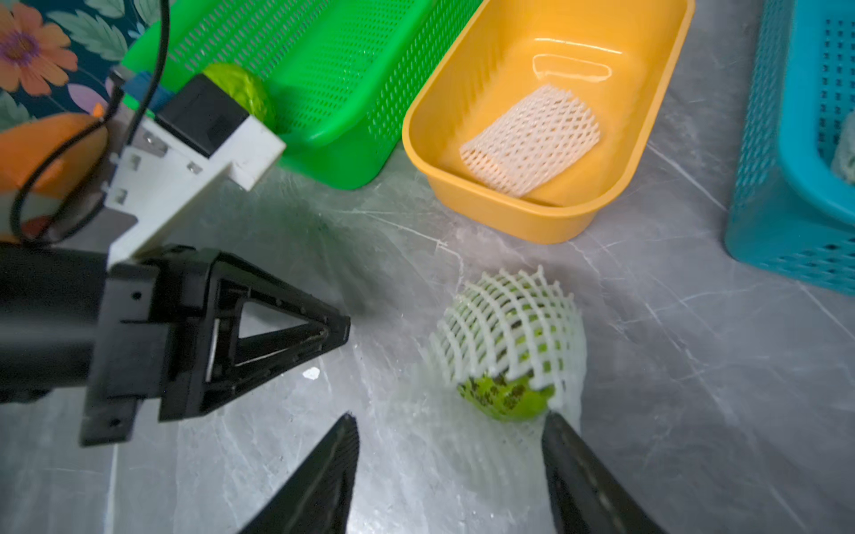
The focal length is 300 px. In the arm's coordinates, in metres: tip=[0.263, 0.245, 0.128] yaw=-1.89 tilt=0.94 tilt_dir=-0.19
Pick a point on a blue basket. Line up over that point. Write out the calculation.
Blue basket: at (791, 227)
Spot straight below the gripper: (474, 426)
Offset right in the image ≈ 0.172 m
Offset up in the image ≈ 0.087 m
Image right, in the arm's axes = (cos(yaw), sin(yaw)) = (cos(-1.89), sin(-1.89)) = (-0.314, -0.949)
Image up, in the arm's axes = (-sin(yaw), cos(yaw)) = (0.949, -0.314)
Move = offset right · image right + offset up · image up = 0.172 · (-0.314, -0.949) + 0.087 · (0.949, -0.314) = (0.029, -0.191) m
Goal = tip + move = (0.263, 0.245) + (0.029, -0.191) = (0.292, 0.054) m
Distance to move = √(0.029² + (-0.191)²) = 0.193 m
Lined up already (within 0.02 m)? 0.193 ≥ 0.02, so no
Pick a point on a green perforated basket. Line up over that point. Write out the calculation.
Green perforated basket: at (343, 58)
Spot straight below the gripper: (474, 426)
Offset right in the image ≈ -0.145 m
Offset up in the image ≈ 0.380 m
Image right, in the arm's axes = (cos(yaw), sin(yaw)) = (cos(-1.89), sin(-1.89)) = (-0.314, -0.949)
Image up, in the arm's axes = (-sin(yaw), cos(yaw)) = (0.949, -0.314)
Move = offset right · image right + offset up · image up = -0.145 · (-0.314, -0.949) + 0.380 · (0.949, -0.314) = (0.406, 0.018) m
Goal = tip + move = (0.263, 0.245) + (0.406, 0.018) = (0.669, 0.263) m
Distance to move = √(0.406² + 0.018²) = 0.406 m
Lined up already (within 0.02 m)? 0.406 ≥ 0.02, so no
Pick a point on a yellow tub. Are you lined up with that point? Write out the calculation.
Yellow tub: at (601, 49)
Spot straight below the gripper: (474, 426)
Offset right in the image ≈ 0.142 m
Offset up in the image ≈ 0.313 m
Image right, in the arm's axes = (cos(yaw), sin(yaw)) = (cos(-1.89), sin(-1.89)) = (-0.314, -0.949)
Image up, in the arm's axes = (-sin(yaw), cos(yaw)) = (0.949, -0.314)
Move = offset right · image right + offset up · image up = 0.142 · (-0.314, -0.949) + 0.313 · (0.949, -0.314) = (0.252, -0.233) m
Goal = tip + move = (0.263, 0.245) + (0.252, -0.233) = (0.515, 0.012) m
Distance to move = √(0.252² + (-0.233)²) = 0.343 m
Lined up (within 0.02 m)? 0.343 ≥ 0.02, so no
